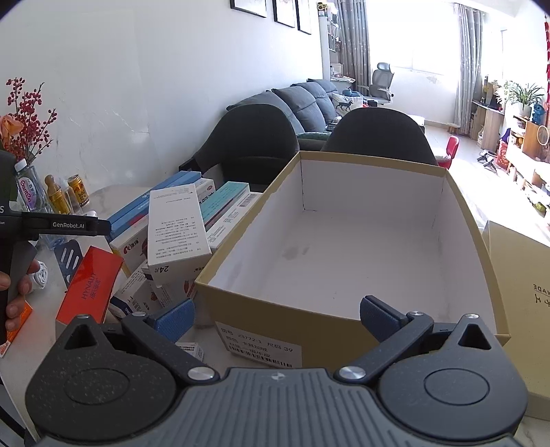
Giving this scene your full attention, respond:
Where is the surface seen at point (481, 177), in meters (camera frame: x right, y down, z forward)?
(2.224, -0.661, 2.102)

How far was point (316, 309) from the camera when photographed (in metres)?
0.287

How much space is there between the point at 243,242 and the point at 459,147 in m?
3.959

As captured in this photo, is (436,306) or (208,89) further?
(208,89)

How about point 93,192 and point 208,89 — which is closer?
point 93,192

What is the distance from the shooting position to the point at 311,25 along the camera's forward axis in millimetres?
2309

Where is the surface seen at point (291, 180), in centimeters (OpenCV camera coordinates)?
(2.0, -8.4, 36.6)

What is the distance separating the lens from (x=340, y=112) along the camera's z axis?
8.174 feet

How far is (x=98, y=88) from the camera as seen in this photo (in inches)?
21.90

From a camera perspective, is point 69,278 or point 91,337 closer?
point 91,337

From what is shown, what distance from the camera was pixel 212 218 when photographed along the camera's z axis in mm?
324

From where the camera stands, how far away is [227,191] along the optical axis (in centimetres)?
38.0

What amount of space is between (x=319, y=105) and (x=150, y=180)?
183.9 cm

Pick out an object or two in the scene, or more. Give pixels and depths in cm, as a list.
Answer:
- open tan cardboard shoebox (347,254): 35.2 cm
- red-orange carton (90,289): 19.1 cm
- shoebox label (262,351): 21.5 cm
- upright white carton (176,230): 24.2 cm

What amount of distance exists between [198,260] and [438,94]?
4742 mm

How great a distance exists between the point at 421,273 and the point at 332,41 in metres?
4.238

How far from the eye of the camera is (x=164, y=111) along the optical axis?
0.861m

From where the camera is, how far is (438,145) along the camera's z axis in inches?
110.34
